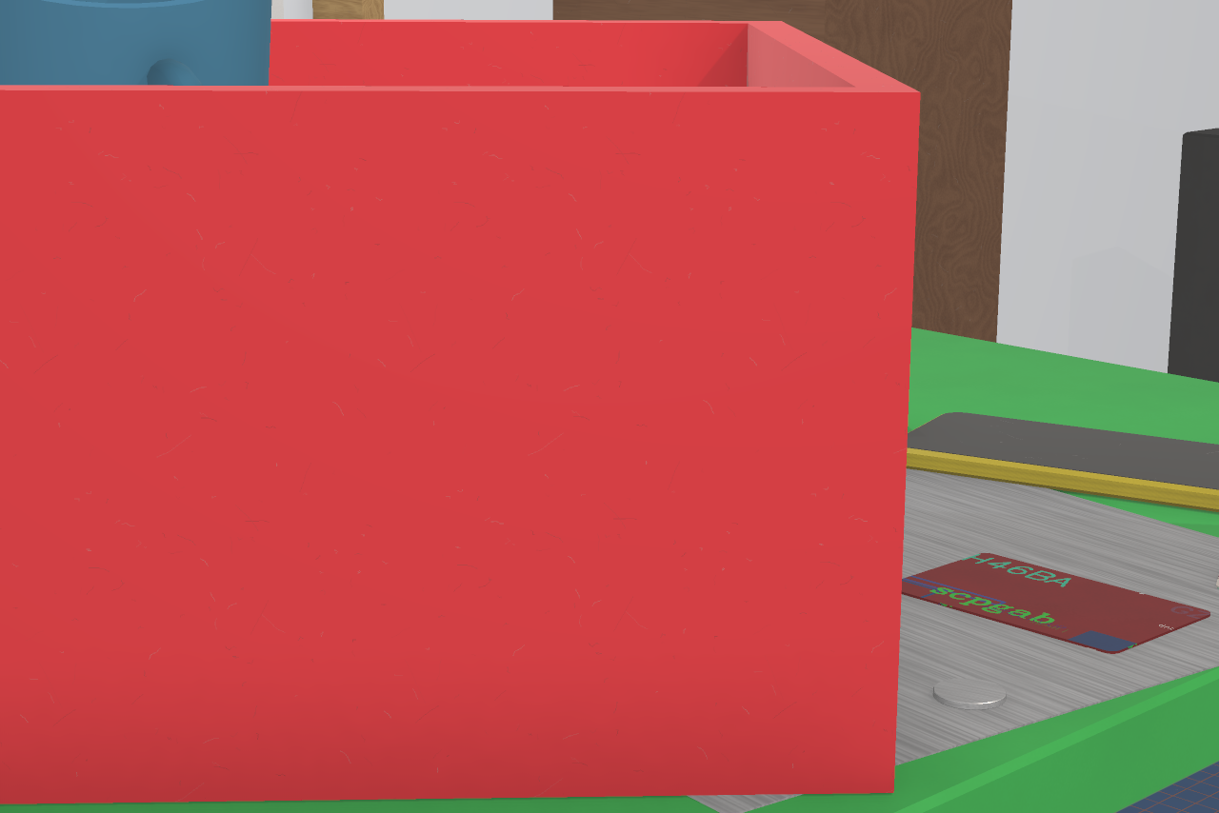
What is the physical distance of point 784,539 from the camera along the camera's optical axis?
0.534m

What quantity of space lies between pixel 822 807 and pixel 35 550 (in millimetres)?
196

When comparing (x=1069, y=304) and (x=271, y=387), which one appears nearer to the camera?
(x=271, y=387)

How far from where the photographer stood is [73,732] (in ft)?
1.761

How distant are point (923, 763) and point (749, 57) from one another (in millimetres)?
272

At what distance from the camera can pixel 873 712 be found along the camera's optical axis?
0.545 m

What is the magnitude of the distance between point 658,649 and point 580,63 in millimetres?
275

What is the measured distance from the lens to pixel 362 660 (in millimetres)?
536

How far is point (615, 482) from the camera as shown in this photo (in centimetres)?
52.9

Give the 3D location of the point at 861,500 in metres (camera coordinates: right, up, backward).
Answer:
(0.059, -0.022, -0.533)

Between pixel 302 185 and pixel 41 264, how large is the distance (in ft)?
0.203

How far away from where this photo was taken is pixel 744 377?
1.721 ft

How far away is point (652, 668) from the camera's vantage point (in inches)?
21.26

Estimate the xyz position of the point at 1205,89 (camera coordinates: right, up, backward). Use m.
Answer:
(1.146, 0.609, -4.341)

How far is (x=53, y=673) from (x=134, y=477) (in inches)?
2.06

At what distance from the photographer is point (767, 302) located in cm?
52.1

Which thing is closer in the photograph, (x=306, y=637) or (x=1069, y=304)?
(x=306, y=637)

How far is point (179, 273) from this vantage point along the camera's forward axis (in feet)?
1.683

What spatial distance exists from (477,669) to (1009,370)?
54.0cm

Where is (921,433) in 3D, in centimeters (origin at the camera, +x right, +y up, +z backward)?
(12.1, -1.0, -87.3)
